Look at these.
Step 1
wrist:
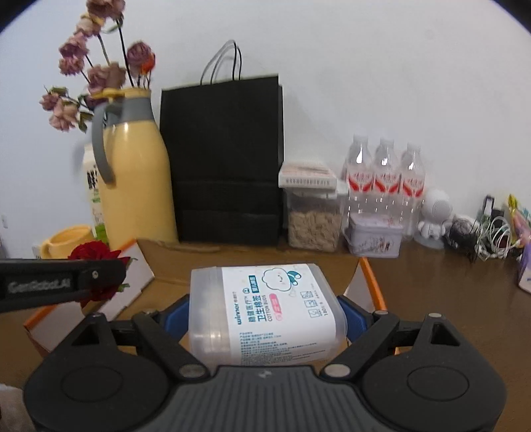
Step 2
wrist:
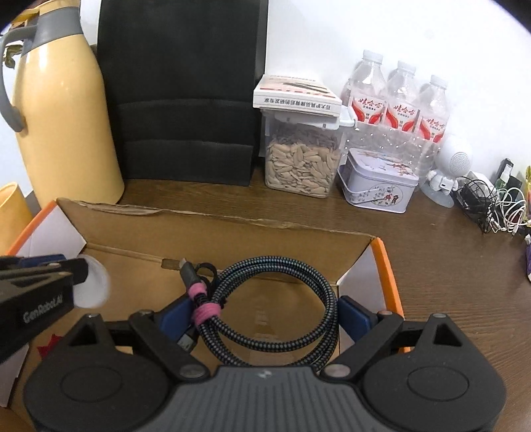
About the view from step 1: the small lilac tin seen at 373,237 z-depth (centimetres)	43.2
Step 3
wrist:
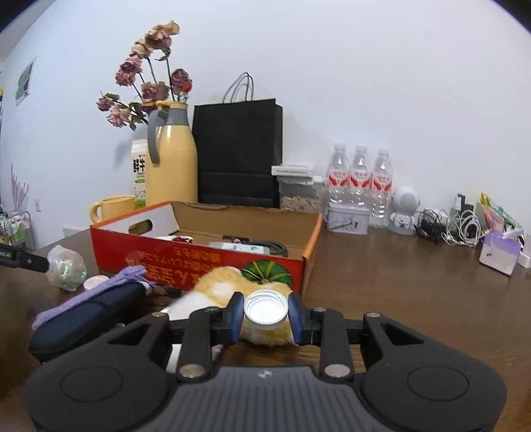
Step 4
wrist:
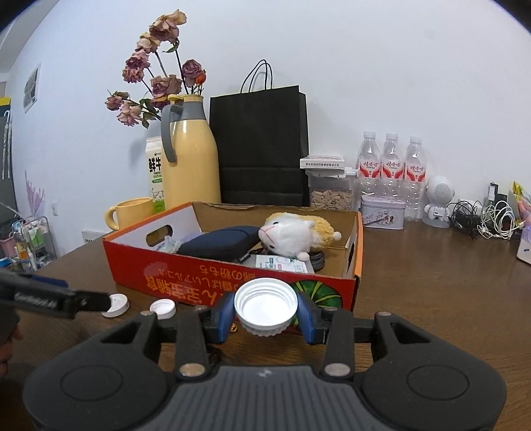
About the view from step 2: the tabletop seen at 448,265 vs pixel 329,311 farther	tabletop seen at 448,265
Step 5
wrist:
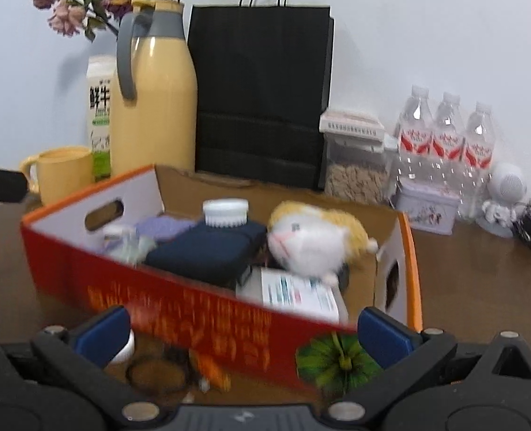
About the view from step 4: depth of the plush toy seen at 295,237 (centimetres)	27.6
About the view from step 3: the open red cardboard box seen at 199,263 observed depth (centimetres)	26.7
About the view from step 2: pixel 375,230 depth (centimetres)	30.8
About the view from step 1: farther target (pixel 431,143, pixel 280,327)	pixel 431,143
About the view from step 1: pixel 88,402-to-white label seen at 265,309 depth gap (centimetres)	7.1
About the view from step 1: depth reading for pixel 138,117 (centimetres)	33.2
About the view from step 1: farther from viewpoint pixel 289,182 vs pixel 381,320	pixel 289,182
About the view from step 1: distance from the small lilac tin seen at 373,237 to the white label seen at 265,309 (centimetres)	38.5
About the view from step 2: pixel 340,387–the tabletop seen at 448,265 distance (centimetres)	32.1
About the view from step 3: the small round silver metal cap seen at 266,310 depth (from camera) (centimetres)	12.7
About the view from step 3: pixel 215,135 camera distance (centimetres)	63.2
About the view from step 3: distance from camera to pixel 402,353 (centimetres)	5.8
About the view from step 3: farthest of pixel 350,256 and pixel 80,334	pixel 350,256
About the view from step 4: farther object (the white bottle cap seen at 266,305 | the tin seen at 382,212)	tin
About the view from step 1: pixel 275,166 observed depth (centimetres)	42.8
